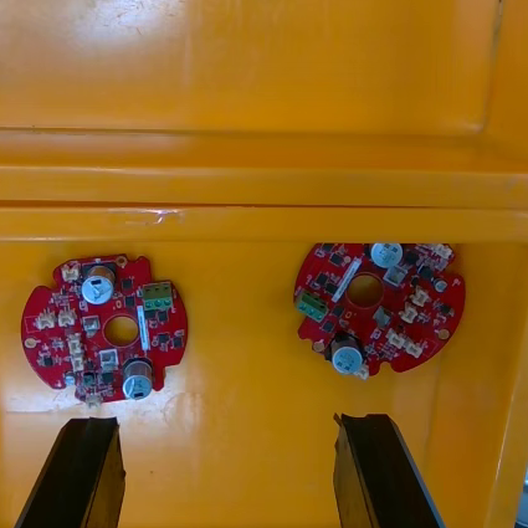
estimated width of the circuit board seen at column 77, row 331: 94 mm
